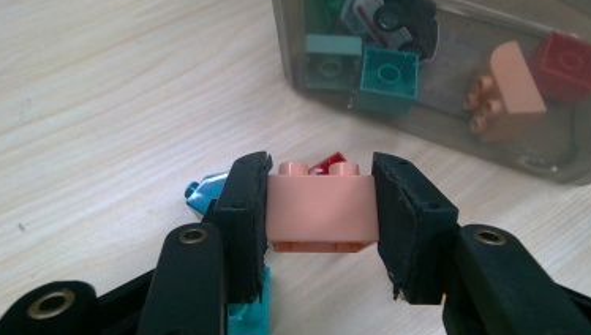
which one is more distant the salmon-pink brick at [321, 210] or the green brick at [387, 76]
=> The green brick
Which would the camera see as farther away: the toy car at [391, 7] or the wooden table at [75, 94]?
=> The wooden table
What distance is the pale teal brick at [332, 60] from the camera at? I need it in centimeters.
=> 19.1 centimetres
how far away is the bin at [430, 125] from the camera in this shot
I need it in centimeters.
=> 21.1 centimetres
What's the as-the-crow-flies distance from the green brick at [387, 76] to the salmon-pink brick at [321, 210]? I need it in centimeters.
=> 12.9 centimetres
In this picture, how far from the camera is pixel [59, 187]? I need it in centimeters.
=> 19.5 centimetres
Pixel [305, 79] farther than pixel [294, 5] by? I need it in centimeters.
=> 4.3 centimetres
